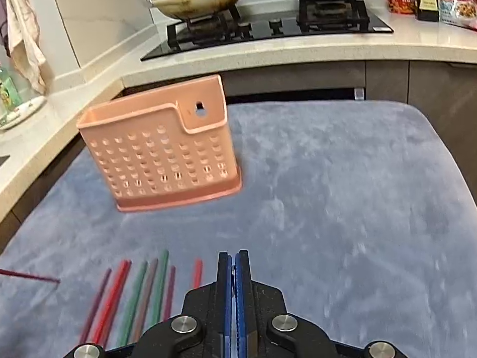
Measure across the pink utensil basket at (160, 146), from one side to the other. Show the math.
Real size ≈ 15.9 cm
Edges: (146, 91), (171, 206)
Size in the image = sqrt((171 - 146)^2 + (206 - 91)^2) = 118 px
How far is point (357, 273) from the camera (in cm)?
29.1
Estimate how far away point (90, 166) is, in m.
0.562
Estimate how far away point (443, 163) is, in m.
0.378
